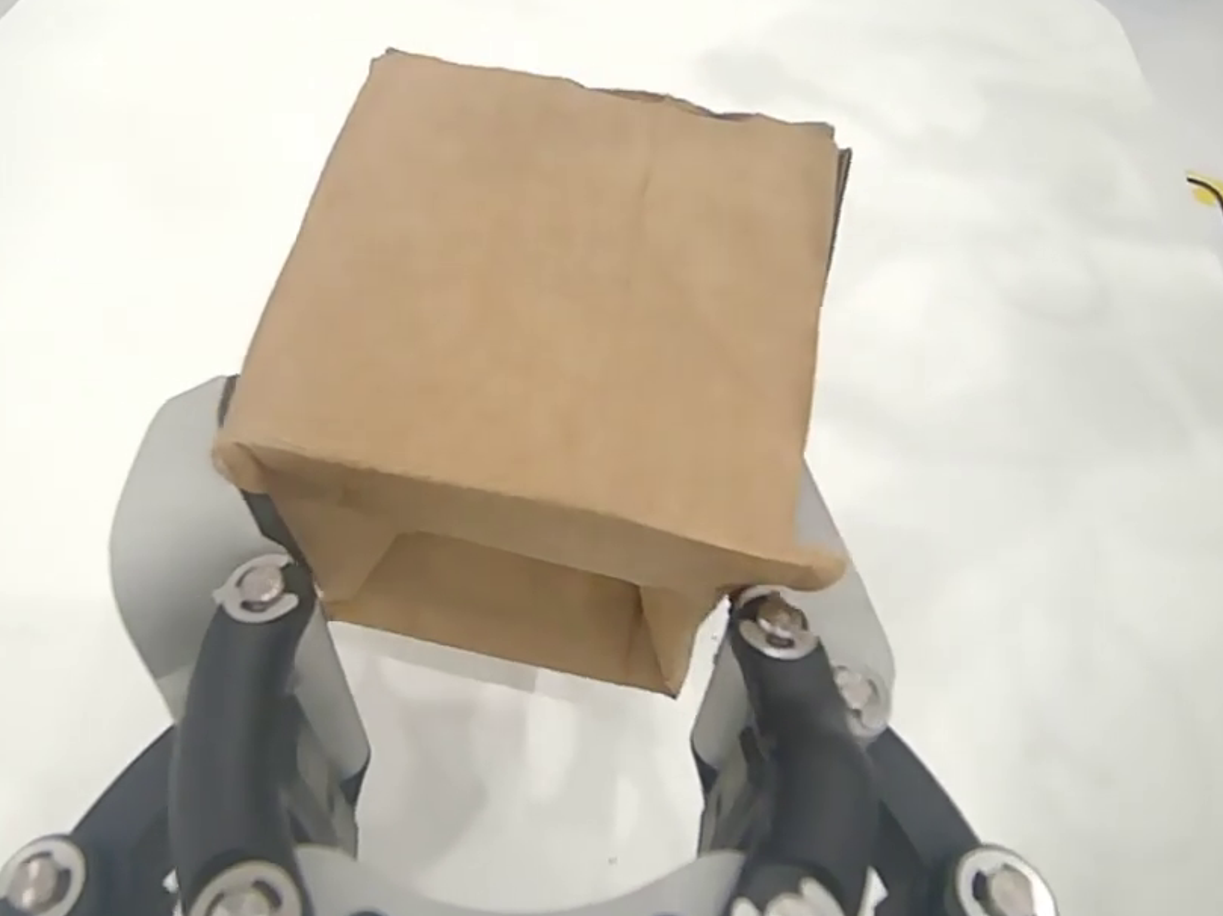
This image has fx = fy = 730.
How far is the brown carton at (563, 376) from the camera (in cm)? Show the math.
Physical span ~ 7.7 cm
Opposite edges: (260, 323), (808, 419)
Apparent span = sqrt((808 - 260)**2 + (419 - 323)**2) = 556 px
Distance = focal length * physical span / apparent span = 730 * 7.7 / 556 = 10.1 cm
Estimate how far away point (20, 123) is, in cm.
26.9
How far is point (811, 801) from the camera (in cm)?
7.2
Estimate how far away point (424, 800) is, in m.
0.184
